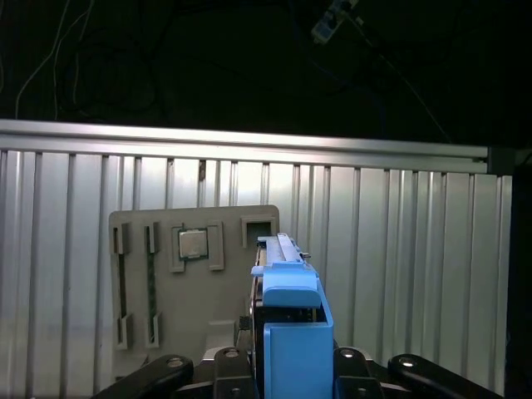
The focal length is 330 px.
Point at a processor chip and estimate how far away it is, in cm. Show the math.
Pixel: (192, 246)
Opposite edges: (193, 229), (193, 258)
Size in pixels = 258 - 229 = 29 px
Actual size ≈ 3.5 cm
Depth = focal length × actual size / size in pixels = 330 × 3.5 / 29 = 39.8 cm
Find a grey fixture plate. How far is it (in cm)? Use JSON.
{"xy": [190, 320], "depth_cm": 40.2}
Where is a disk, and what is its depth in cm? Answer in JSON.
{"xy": [291, 328], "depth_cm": 10.7}
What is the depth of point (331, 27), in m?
1.253
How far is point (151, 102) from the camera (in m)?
1.214
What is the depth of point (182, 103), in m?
1.222
